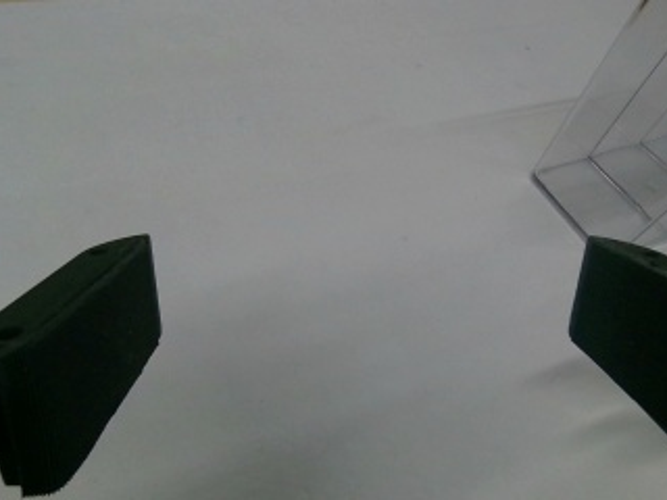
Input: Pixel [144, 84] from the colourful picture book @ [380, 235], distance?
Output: Not in this picture.
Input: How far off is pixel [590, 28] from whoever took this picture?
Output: Around 346 mm.
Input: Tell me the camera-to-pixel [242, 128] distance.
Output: Around 232 mm.
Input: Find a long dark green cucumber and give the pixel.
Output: Not visible.
